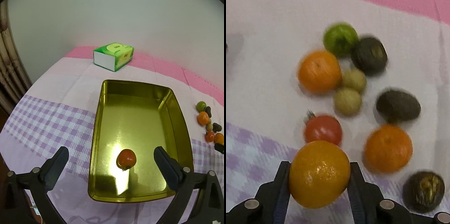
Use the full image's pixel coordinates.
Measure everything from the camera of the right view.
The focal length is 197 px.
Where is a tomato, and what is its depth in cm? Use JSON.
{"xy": [323, 130], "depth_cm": 14.8}
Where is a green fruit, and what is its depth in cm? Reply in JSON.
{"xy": [340, 38], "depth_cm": 18.6}
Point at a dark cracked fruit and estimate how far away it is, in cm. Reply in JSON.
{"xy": [424, 190], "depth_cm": 12.9}
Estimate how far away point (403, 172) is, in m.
0.155
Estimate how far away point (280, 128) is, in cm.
17.6
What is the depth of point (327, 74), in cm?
16.9
